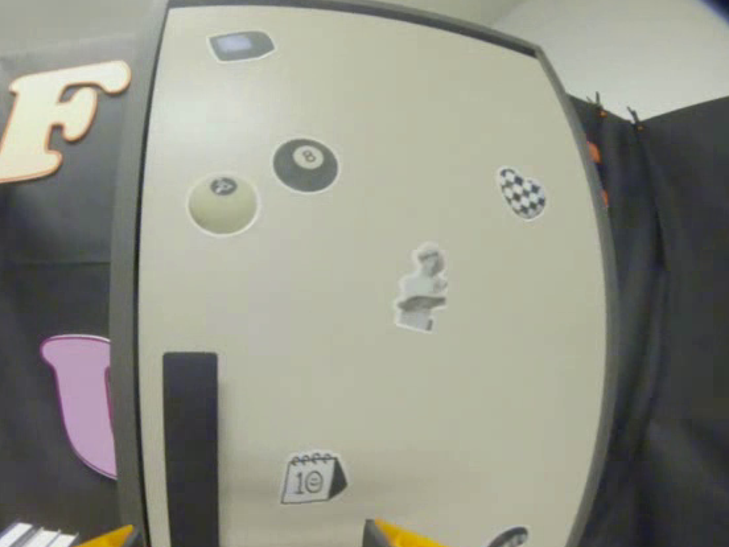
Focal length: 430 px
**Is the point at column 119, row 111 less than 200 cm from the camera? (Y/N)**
Y.

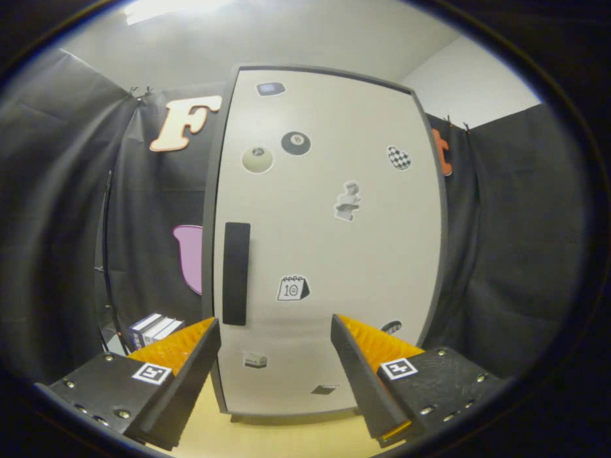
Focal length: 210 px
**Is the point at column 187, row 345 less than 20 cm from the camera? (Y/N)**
Y.

